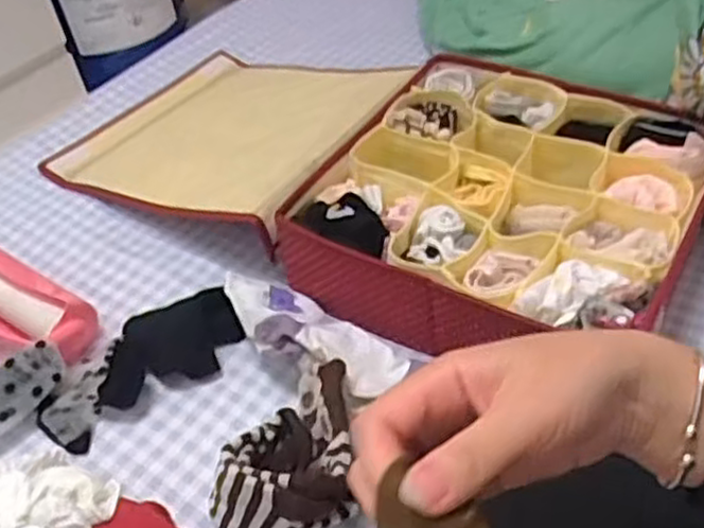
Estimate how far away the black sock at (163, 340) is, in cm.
69.0
